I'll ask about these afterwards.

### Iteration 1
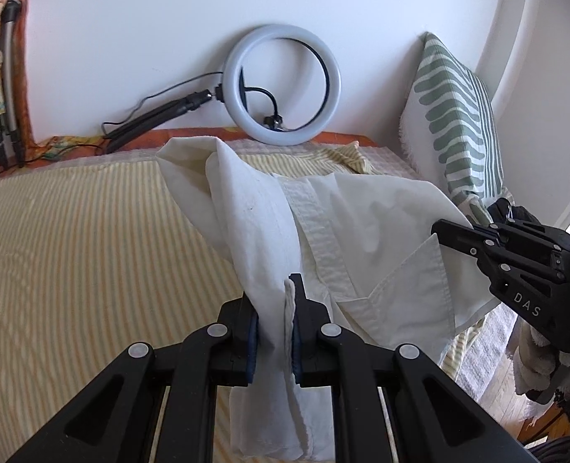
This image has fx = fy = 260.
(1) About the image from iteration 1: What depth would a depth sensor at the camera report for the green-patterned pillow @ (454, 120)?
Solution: That's 54.1 cm.

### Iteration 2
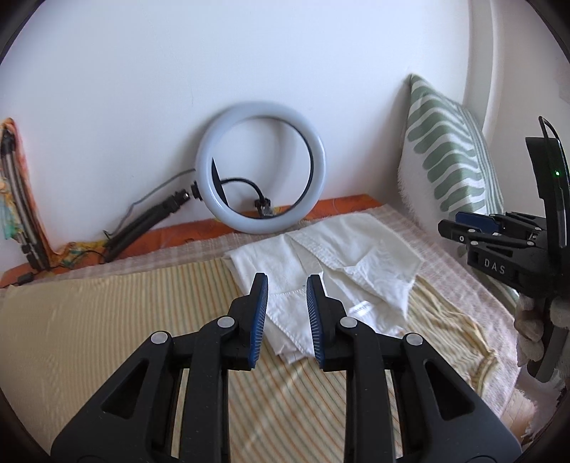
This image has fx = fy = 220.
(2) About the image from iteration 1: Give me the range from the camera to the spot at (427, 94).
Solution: About 57.0 cm.
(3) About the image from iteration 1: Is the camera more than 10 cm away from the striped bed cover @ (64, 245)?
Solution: yes
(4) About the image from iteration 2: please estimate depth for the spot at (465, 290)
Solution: Its depth is about 32.3 cm.
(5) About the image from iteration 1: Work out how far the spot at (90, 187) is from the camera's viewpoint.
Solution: Close to 27.4 cm.
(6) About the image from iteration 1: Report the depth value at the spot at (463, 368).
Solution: 23.7 cm, roughly.
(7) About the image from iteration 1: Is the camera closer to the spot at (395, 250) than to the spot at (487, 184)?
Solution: yes
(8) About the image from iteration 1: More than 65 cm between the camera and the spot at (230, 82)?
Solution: no
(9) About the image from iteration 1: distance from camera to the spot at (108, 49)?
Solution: About 26.3 cm from the camera.
